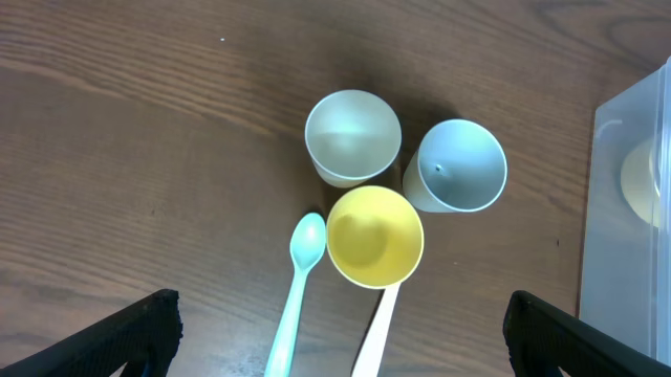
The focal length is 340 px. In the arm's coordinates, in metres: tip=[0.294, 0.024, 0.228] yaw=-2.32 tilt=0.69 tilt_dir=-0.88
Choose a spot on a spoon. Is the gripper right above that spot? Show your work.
Spoon: at (308, 239)
Going straight down, the gripper lands at: (308, 280)
Gap right in the image ≈ -0.001 m
Gap up in the image ≈ 0.038 m
Image right, in the arm's axes = (cos(yaw), sin(yaw)) = (cos(-2.32), sin(-2.32)) = (-0.681, -0.732)
Image up, in the arm's axes = (-sin(yaw), cos(yaw)) = (0.732, -0.681)
Move = gap right × image right + gap up × image up = -0.001 × (-0.681, -0.732) + 0.038 × (0.732, -0.681) = (0.028, -0.025) m
New position = tip + move = (0.294, 0.024) + (0.028, -0.025) = (0.322, -0.001) m
Length of the move = √(0.028² + (-0.025)²) = 0.038 m
Lined up (within 0.02 m)? 0.038 ≥ 0.02, so no
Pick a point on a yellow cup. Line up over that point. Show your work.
Yellow cup: at (373, 223)
Going straight down, the gripper lands at: (308, 280)
Gap right in the image ≈ 0.061 m
Gap up in the image ≈ 0.054 m
Image right, in the arm's axes = (cos(yaw), sin(yaw)) = (cos(-2.32), sin(-2.32)) = (-0.681, -0.732)
Image up, in the arm's axes = (-sin(yaw), cos(yaw)) = (0.732, -0.681)
Move = gap right × image right + gap up × image up = 0.061 × (-0.681, -0.732) + 0.054 × (0.732, -0.681) = (-0.002, -0.081) m
New position = tip + move = (0.294, 0.024) + (-0.002, -0.081) = (0.292, -0.057) m
Length of the move = √((-0.002)² + (-0.081)²) = 0.081 m
Lined up already (within 0.02 m)? 0.081 ≥ 0.02, so no
